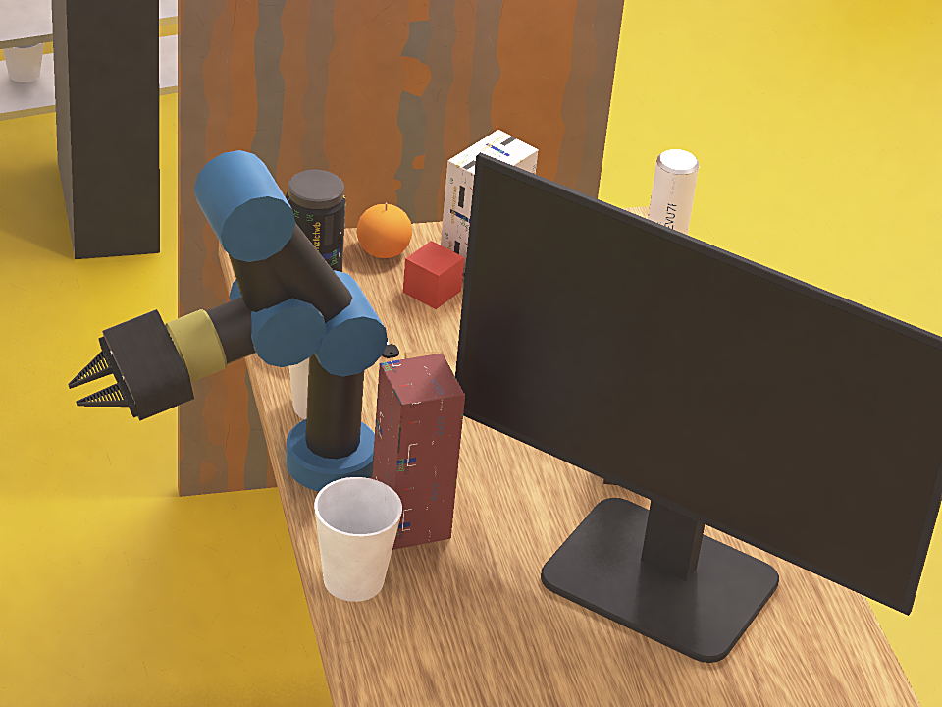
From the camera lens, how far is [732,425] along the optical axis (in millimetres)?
2323

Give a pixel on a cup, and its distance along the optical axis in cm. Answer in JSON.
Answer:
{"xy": [356, 535], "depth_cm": 236.0}

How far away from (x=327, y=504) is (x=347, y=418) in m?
0.135

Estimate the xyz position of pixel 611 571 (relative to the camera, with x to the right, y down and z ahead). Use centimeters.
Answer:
(15.0, 23.3, 248.6)

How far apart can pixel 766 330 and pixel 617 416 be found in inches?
8.91

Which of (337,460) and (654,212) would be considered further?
(654,212)

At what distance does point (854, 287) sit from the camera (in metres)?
4.122

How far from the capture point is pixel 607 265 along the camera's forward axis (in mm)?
2302

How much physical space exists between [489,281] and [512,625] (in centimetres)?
35.9

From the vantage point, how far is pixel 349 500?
2439mm

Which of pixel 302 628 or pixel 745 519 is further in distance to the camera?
pixel 302 628

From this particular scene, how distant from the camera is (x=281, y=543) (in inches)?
137.56

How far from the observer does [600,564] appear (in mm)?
2494

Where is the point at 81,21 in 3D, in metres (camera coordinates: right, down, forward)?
(-0.620, -0.529, 3.718)

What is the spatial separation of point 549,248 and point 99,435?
4.908 feet

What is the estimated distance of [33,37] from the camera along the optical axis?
424.6 centimetres

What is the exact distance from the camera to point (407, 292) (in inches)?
112.42

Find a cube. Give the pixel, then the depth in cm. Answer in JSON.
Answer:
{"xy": [433, 274], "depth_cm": 281.2}

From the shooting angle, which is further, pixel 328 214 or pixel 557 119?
pixel 557 119
